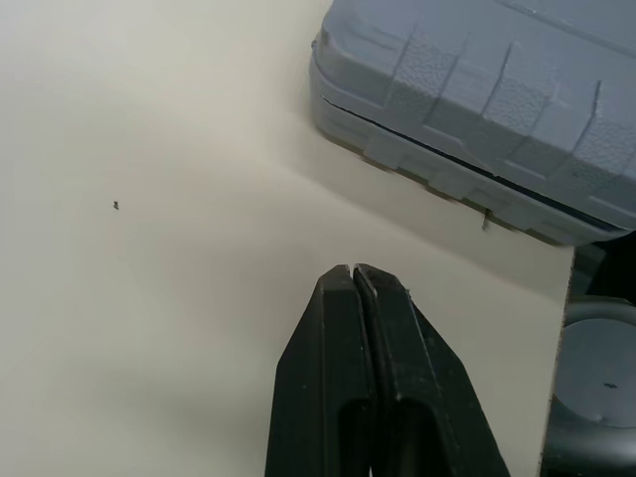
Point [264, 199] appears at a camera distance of 14cm.
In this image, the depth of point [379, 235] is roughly 14cm.
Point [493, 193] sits 13cm from the camera.
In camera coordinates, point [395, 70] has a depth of 10cm.
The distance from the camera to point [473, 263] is 14cm.
